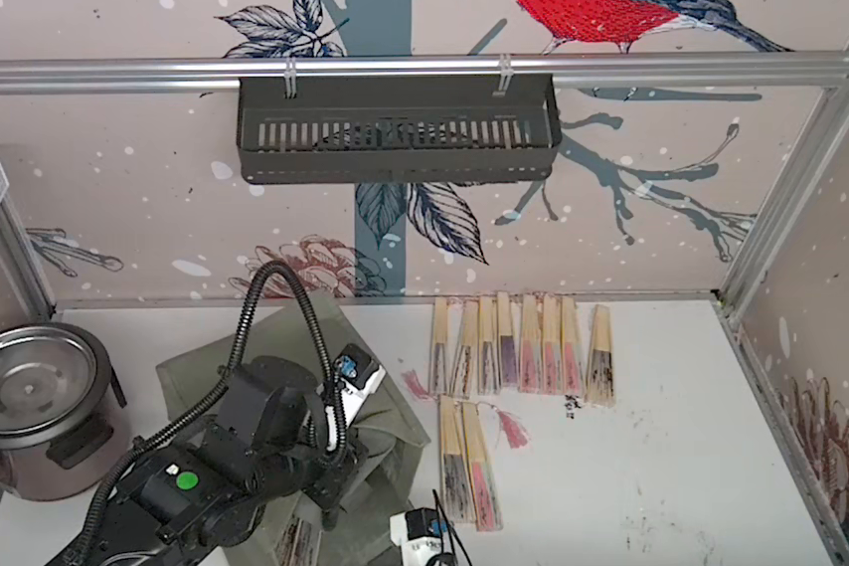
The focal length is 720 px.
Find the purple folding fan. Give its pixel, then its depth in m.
(505, 326), 1.188 m
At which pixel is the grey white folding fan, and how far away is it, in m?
(601, 355), 1.148 m
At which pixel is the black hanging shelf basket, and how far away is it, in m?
(289, 128), 0.956 m
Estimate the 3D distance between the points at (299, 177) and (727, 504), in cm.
72.1
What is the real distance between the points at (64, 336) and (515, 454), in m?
0.643
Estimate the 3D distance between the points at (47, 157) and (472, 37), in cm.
63.2
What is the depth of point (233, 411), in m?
0.555
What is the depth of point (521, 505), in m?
0.996
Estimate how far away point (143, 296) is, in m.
1.266
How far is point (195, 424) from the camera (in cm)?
57.6
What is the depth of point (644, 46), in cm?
94.8
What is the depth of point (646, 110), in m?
1.018
